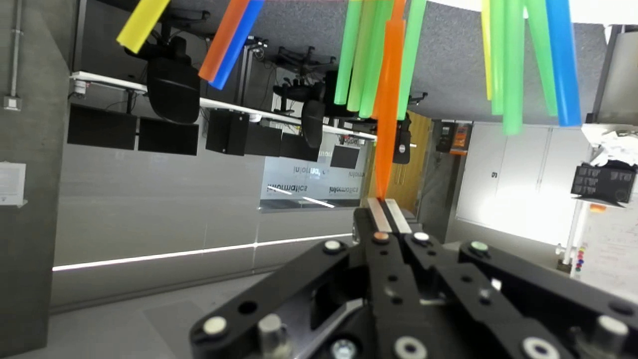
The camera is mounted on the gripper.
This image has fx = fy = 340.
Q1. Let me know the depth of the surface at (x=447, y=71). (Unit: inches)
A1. about 137.1 inches

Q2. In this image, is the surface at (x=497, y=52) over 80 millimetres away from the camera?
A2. yes

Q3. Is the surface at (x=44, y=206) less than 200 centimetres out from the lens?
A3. no

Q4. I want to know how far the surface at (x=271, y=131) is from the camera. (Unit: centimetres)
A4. about 404.6 centimetres

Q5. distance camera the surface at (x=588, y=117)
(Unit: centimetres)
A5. about 160.4 centimetres

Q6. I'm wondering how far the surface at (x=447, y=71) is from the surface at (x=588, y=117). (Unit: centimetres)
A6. about 205.0 centimetres

